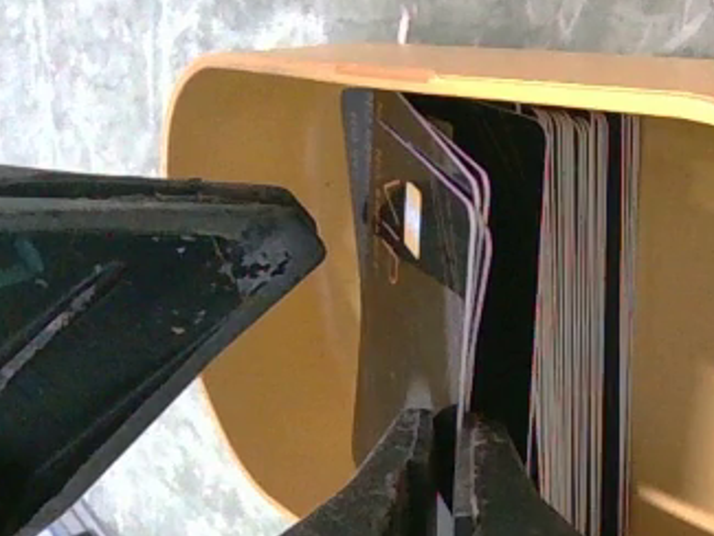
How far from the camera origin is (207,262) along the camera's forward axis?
7.08 inches

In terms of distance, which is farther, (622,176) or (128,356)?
(128,356)

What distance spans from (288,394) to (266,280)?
67 millimetres

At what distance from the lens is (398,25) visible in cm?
21.5

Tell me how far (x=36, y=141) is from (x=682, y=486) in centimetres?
38.7

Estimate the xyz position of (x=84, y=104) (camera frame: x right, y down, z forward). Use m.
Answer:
(-0.108, -0.066, 0.408)

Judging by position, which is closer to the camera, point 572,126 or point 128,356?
point 572,126

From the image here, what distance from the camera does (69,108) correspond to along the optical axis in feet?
1.406

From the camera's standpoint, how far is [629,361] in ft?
0.559

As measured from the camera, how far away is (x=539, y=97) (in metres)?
0.119

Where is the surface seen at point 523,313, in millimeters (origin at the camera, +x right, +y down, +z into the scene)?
(29, 8, 159)

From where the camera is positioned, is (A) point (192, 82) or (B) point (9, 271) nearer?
(B) point (9, 271)

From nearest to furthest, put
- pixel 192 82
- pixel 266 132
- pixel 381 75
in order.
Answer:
pixel 381 75, pixel 192 82, pixel 266 132

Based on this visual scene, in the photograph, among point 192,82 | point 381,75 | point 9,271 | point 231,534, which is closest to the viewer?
point 381,75

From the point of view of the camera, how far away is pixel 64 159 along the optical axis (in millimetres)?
450

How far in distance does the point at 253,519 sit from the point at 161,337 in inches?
7.81

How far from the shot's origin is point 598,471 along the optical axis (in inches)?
6.91

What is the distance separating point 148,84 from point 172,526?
212 mm

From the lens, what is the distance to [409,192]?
0.165 metres

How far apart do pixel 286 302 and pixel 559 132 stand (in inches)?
4.45

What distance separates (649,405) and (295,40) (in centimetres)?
13.7

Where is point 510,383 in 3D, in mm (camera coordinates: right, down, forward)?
(27, 20, 162)

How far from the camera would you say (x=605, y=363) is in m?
0.168
